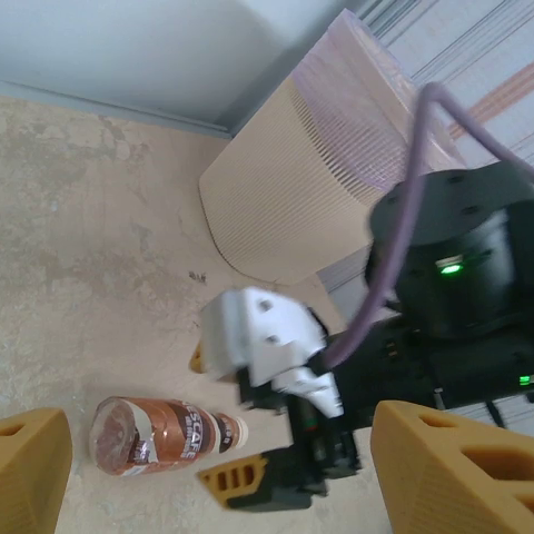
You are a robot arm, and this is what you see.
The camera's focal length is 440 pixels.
- State the lateral offset of the bottle with respect to the gripper tips. Measure in cm.
= 4.7 to the left
- How far should I advance the hand so its fingertips are level with the bottle, in cm?
= 16.5
